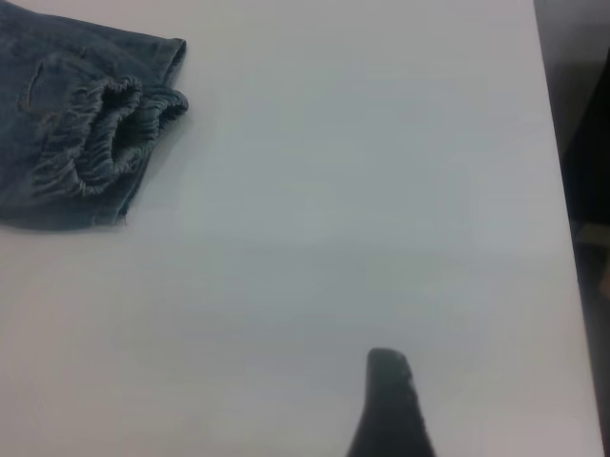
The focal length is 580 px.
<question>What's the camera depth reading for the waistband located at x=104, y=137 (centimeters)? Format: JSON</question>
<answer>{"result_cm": 45.8}</answer>
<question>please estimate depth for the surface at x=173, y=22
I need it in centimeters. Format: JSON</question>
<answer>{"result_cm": 62.7}</answer>
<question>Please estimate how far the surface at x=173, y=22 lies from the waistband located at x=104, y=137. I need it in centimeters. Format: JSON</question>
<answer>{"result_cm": 22.8}</answer>
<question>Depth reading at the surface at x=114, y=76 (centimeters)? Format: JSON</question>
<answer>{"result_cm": 53.5}</answer>
